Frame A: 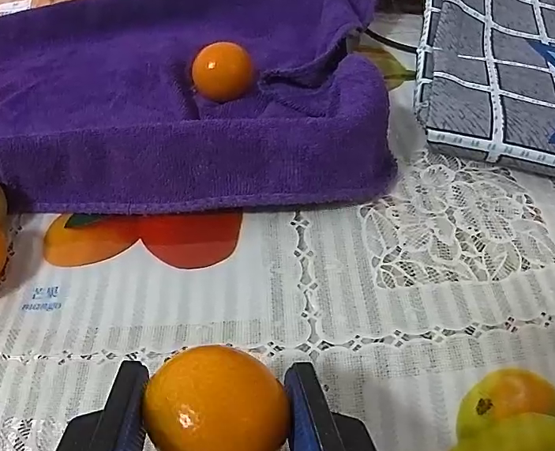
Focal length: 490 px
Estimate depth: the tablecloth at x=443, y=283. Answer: 16.3 centimetres
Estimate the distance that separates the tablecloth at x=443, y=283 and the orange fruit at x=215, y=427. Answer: 10.1 centimetres
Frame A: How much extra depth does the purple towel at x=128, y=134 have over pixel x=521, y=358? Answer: 3.6 centimetres
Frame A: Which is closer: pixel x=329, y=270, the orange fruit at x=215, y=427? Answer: The orange fruit at x=215, y=427
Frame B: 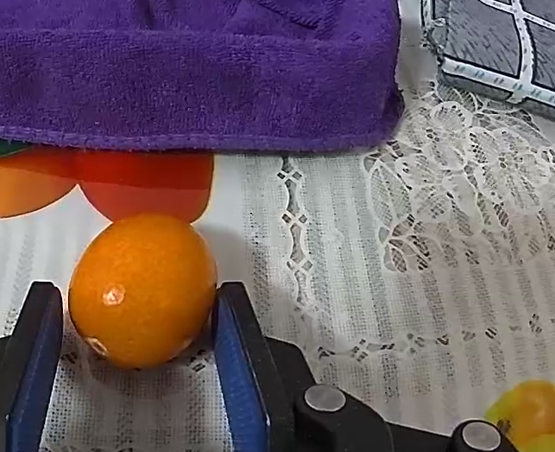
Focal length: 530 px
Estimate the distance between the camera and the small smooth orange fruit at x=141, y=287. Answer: 10.3 centimetres
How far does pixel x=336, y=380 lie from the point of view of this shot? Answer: 12.6 centimetres
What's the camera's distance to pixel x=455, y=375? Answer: 13.0 centimetres
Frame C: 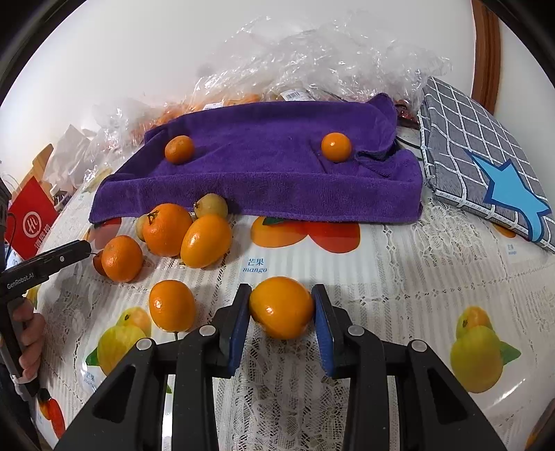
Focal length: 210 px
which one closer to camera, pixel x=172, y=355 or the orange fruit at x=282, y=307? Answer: Pixel x=172, y=355
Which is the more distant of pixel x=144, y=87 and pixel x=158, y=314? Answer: Pixel x=144, y=87
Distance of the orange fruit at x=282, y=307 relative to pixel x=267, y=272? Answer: 4.7 centimetres
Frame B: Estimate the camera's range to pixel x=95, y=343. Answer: 10.5 centimetres
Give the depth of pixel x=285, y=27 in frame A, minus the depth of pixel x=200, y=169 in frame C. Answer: 8.3 centimetres
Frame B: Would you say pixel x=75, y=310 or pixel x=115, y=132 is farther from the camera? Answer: Pixel x=115, y=132
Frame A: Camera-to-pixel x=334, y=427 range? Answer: 9.0 centimetres
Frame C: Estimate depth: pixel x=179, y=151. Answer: 23.4 centimetres
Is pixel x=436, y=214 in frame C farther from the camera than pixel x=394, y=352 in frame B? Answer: Yes
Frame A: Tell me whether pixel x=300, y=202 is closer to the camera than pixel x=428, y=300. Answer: No
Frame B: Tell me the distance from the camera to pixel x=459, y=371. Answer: 13.0 centimetres
